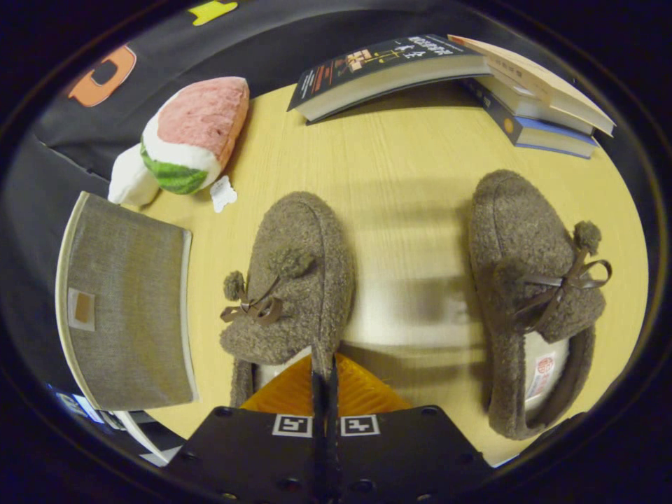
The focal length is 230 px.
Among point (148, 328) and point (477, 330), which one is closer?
point (477, 330)

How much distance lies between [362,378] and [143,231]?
281mm

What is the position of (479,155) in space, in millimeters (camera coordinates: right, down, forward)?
(150, -116, 179)

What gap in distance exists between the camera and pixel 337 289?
14.1 centimetres

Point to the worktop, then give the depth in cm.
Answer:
(410,182), 19.3 cm

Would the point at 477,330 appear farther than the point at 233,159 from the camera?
No

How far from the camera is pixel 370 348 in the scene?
162 millimetres

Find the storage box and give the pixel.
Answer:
(123, 308)

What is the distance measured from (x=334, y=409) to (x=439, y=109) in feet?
1.139

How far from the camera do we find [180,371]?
0.655 ft

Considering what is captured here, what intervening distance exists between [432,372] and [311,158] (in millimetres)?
273

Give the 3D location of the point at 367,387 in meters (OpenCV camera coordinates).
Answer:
(0.016, 0.078, 0.094)

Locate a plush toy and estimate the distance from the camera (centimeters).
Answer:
[186,136], 19.5 centimeters

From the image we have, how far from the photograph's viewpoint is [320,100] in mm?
219

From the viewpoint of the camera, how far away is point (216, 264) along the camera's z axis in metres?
0.235

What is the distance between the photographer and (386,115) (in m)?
0.229

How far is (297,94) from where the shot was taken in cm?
24.6

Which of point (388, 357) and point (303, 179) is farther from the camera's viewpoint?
point (303, 179)

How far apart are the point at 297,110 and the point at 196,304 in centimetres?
31.2

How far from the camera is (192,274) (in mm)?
246
